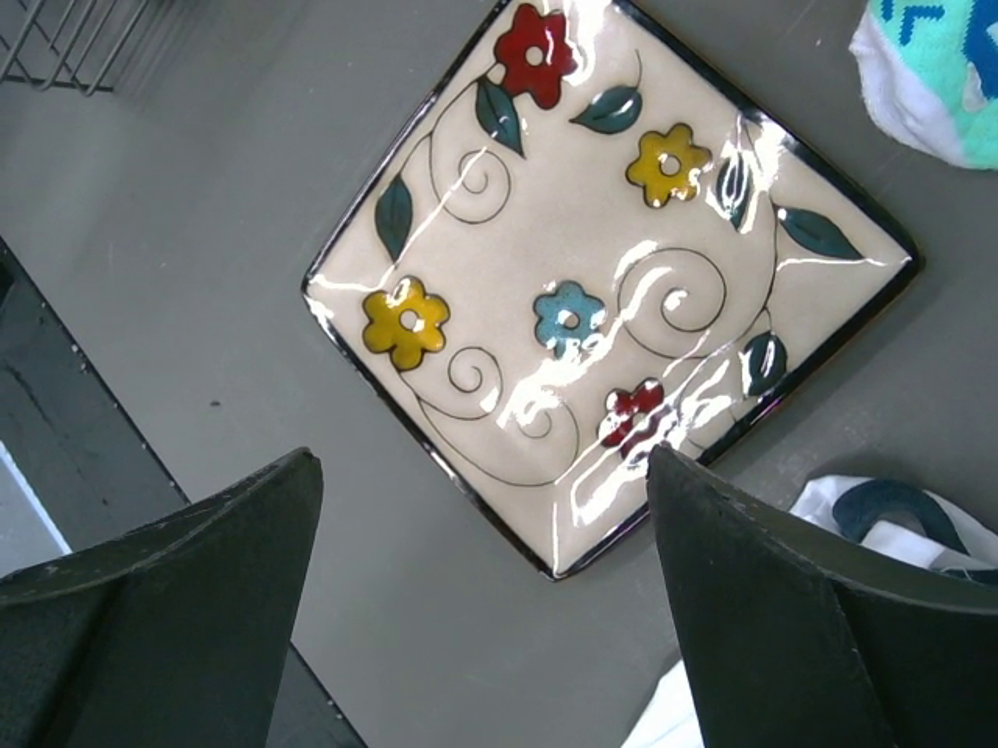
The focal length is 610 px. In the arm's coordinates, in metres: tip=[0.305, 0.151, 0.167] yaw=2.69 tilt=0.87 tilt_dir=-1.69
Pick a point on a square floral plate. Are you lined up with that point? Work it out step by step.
Square floral plate: at (590, 265)
Where the gripper would land, going straight down: (598, 405)
Gap right in the image ≈ -0.005 m
Gap up in the image ≈ 0.064 m
Image right, in the arm's axes = (cos(yaw), sin(yaw)) = (cos(2.69), sin(2.69)) = (-0.900, 0.436)
Image up, in the arm's axes = (-sin(yaw), cos(yaw)) = (-0.436, -0.900)
Move = gap right × image right + gap up × image up = -0.005 × (-0.900, 0.436) + 0.064 × (-0.436, -0.900) = (-0.023, -0.060) m
Goal = tip + move = (0.305, 0.151) + (-0.023, -0.060) = (0.282, 0.091) m
Length of the move = √((-0.023)² + (-0.060)²) = 0.064 m
Lined up (within 0.02 m)? 0.064 ≥ 0.02, so no
